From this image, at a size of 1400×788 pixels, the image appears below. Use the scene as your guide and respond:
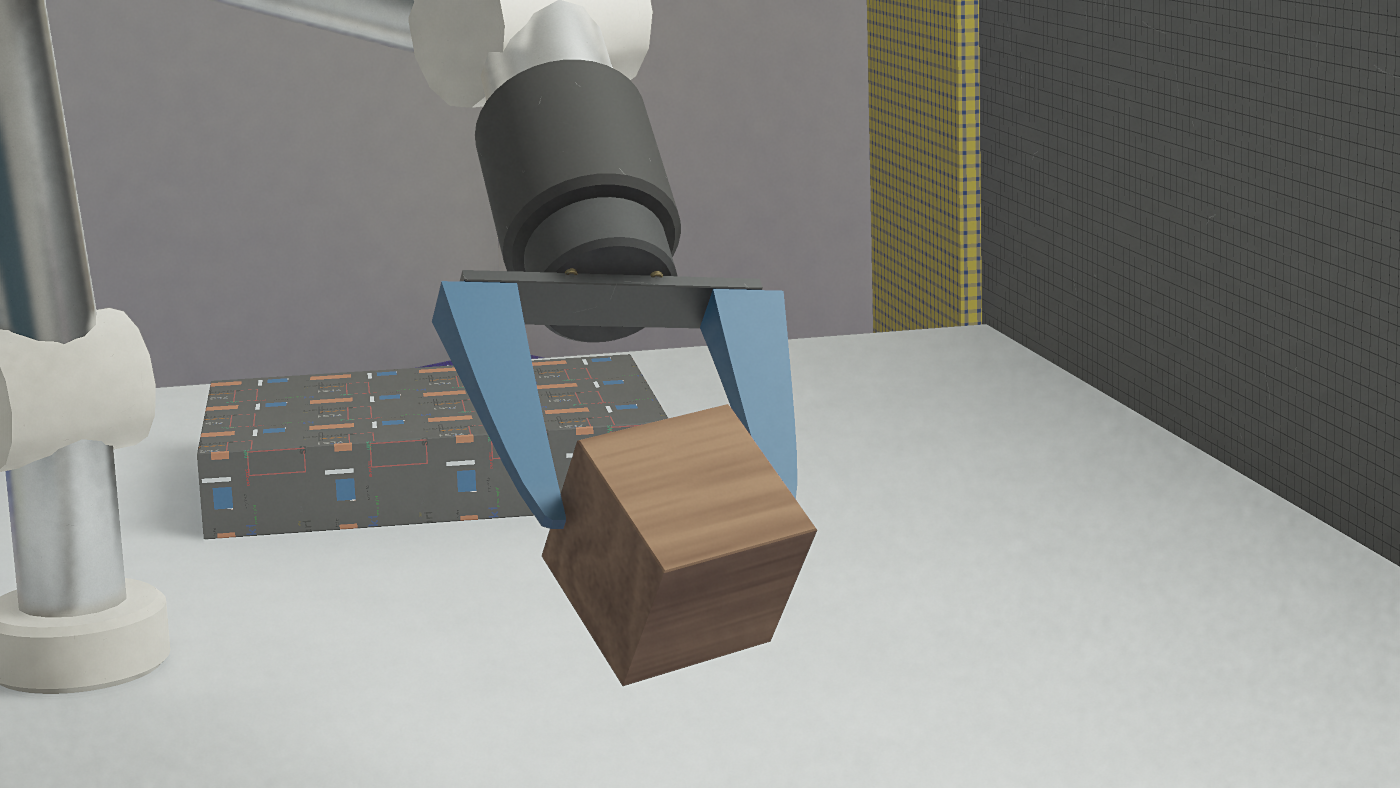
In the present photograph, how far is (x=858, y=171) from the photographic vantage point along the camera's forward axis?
17.746 ft

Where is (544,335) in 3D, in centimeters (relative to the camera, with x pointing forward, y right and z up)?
(630.9, -38.8, 14.6)

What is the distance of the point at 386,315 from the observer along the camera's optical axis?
6.18 m

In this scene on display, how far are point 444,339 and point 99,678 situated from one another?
0.42 metres

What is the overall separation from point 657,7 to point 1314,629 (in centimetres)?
461.9

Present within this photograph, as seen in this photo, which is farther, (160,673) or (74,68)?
(74,68)

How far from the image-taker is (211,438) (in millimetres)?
1558

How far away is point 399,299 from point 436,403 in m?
4.61

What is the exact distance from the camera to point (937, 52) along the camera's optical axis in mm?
3025

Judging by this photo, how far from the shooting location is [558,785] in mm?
1123

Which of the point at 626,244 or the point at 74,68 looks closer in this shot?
the point at 626,244

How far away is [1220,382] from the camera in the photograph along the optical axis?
162.2 cm

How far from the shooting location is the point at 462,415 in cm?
159.5

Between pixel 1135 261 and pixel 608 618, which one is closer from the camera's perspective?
pixel 608 618

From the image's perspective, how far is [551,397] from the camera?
1636 mm

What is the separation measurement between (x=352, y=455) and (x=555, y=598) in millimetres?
208

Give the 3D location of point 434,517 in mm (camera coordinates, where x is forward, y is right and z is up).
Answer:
(1552, -163, -76)
